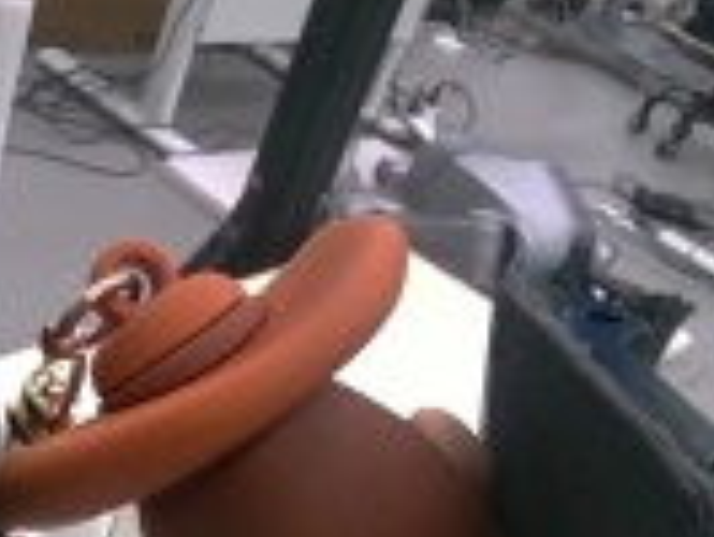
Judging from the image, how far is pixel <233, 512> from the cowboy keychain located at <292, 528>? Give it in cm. 0.6 centimeters
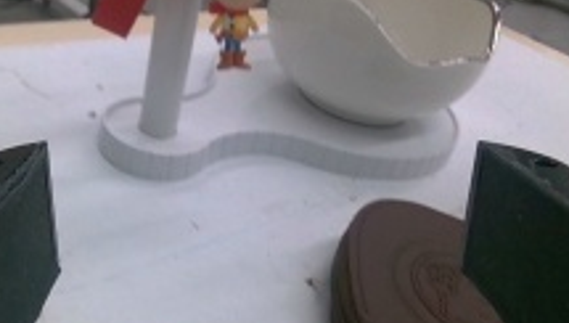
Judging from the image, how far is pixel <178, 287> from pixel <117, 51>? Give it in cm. 21.8 centimeters
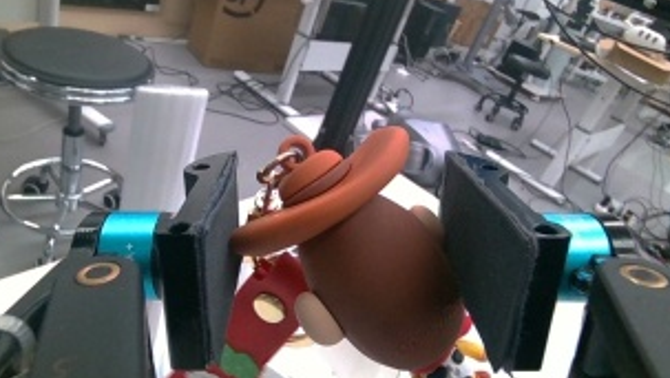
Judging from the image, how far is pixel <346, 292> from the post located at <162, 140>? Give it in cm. 7.0 centimeters
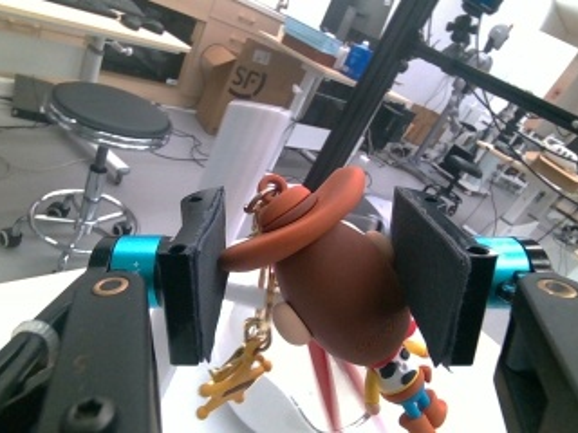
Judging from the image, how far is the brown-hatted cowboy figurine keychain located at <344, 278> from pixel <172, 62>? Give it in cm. 282.0 centimeters
